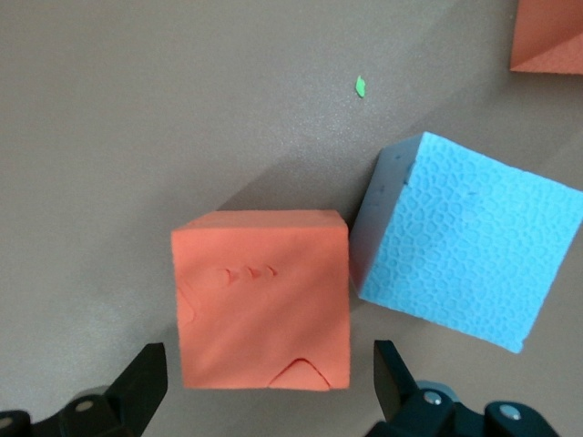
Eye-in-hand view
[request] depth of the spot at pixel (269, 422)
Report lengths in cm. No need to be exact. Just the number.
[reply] 19
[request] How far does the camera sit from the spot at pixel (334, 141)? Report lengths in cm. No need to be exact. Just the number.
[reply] 17
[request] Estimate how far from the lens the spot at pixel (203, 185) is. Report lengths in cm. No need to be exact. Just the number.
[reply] 18
